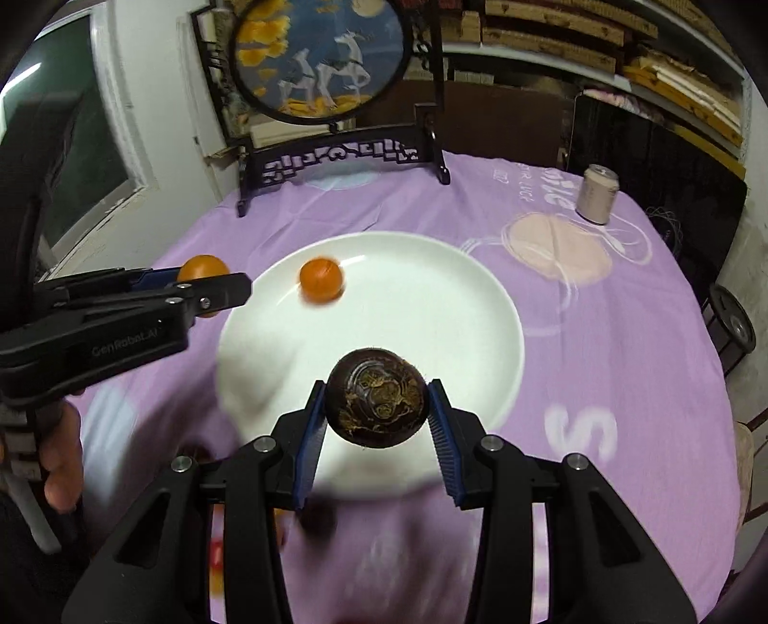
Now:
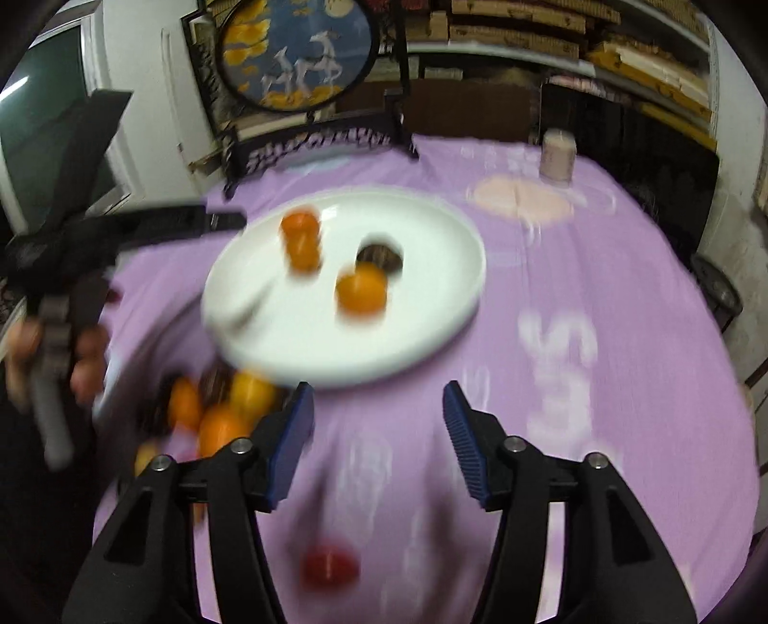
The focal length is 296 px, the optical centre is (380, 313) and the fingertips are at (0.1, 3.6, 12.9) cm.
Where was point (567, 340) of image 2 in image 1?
[589, 433]
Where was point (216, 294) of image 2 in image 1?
[231, 358]
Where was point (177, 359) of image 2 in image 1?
[194, 435]
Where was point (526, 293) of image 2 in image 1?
[558, 372]
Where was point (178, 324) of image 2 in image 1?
[193, 396]
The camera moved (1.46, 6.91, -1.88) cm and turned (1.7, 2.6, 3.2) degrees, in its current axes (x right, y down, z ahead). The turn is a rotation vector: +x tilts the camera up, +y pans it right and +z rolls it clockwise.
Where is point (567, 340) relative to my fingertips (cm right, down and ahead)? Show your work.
In image 1: (589, 433)
Lens distortion: too large to triangulate
Depth by eye ≈ 20.5 cm
Right of the camera ≈ 15.2 cm
Down from the camera ≈ 2.2 cm
From the fingertips = (right, down, depth) - fingertips = (15.2, 2.2, 20.5) - (0.1, 3.6, 12.9) = (15.1, -1.4, 7.6) cm
Would closing now pinch that exact spot? no
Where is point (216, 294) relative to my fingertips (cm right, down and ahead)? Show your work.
In image 1: (231, 358)
Lens distortion: too large to triangulate
Depth by eye ≈ 24.2 cm
Right of the camera ≈ -15.1 cm
Down from the camera ≈ -1.7 cm
From the fingertips = (right, down, depth) - fingertips = (-15.1, -1.7, 24.2) - (0.1, 3.6, 12.9) = (-15.2, -5.3, 11.3) cm
Would closing now pinch that exact spot? no
